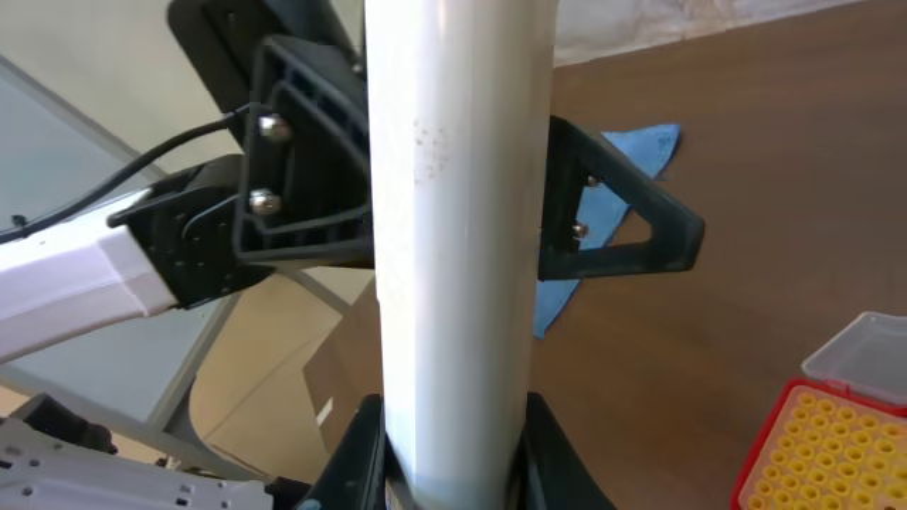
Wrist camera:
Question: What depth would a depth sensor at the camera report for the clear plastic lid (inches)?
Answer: approximately 11.6 inches

